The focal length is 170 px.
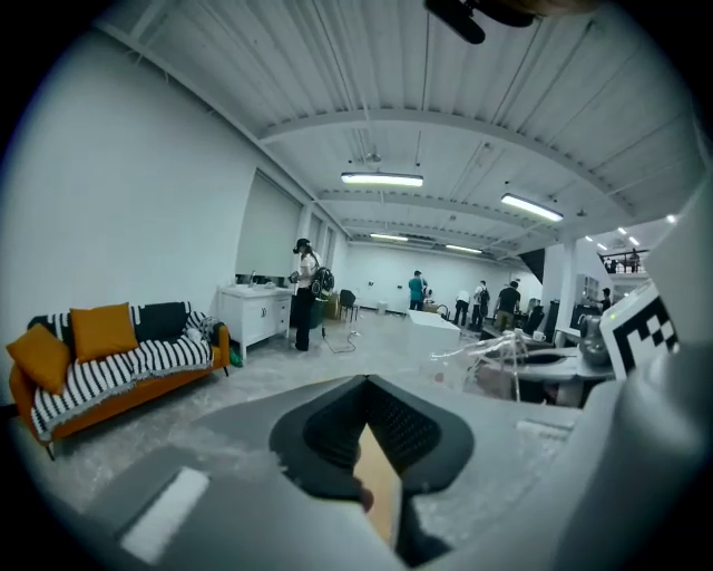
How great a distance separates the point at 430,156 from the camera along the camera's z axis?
178.6 cm

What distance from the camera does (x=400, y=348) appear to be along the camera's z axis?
277.5 cm

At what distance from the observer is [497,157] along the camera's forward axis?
1.403 metres

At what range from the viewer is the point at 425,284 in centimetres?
468.8

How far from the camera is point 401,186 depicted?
266.1cm

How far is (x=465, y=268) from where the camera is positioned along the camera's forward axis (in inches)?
179.67

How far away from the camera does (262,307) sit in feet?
6.230

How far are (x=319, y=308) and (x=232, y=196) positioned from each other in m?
2.350

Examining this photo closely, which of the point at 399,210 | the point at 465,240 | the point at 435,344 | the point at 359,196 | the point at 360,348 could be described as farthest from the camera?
the point at 465,240

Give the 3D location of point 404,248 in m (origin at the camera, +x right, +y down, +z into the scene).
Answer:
(1.298, -1.174, 4.826)

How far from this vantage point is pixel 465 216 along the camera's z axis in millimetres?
3195

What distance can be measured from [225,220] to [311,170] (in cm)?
164.8

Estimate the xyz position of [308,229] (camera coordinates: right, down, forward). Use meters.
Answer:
(-1.149, -1.273, 3.454)

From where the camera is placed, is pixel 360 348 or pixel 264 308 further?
pixel 360 348

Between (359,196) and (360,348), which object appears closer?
(360,348)

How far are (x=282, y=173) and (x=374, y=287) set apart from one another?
373.4 cm

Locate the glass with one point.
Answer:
[505,355]

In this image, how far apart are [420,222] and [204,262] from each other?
4424 millimetres
